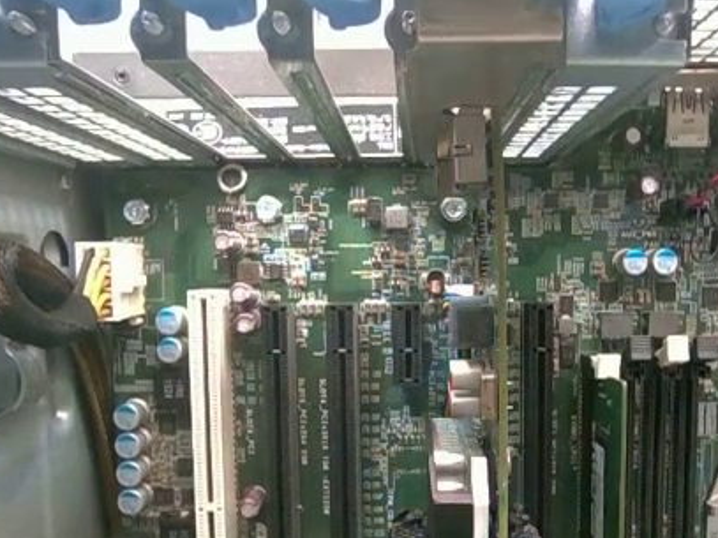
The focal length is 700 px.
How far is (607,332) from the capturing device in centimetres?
21.2

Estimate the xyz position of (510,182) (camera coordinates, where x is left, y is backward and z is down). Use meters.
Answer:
(-0.048, -0.220, -0.027)

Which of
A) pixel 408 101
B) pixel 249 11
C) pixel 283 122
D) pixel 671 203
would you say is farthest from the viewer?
pixel 671 203

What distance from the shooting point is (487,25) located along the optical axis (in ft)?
0.368

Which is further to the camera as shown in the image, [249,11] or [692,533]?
[692,533]

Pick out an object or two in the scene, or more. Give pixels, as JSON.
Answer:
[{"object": "gpu", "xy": [463, 496]}]

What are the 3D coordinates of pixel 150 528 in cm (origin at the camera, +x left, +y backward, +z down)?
(6.7, -22.6, 8.4)

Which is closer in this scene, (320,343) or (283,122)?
(283,122)

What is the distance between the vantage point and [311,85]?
13.5 centimetres

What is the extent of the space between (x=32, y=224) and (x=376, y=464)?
12.3 cm

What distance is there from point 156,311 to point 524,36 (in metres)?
0.155

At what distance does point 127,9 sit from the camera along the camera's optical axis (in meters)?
0.116

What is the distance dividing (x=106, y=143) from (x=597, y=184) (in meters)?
0.143

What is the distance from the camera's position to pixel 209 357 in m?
0.215

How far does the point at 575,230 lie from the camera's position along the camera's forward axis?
0.217 meters

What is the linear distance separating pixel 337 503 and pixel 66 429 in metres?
0.086

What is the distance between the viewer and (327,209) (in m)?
0.224

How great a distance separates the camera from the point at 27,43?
119 mm
